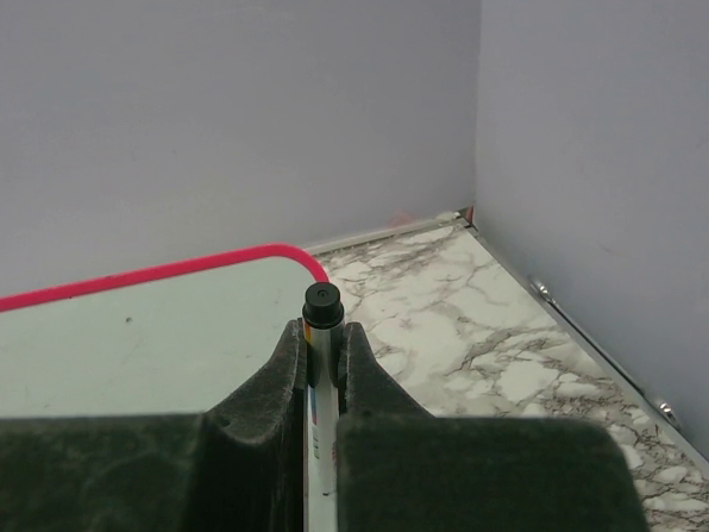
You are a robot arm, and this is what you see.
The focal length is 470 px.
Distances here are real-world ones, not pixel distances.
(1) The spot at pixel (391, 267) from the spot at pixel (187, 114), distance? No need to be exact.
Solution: 30 centimeters
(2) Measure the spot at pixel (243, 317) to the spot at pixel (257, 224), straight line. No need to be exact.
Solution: 43 centimeters
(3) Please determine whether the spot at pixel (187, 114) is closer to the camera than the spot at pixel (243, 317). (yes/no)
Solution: No
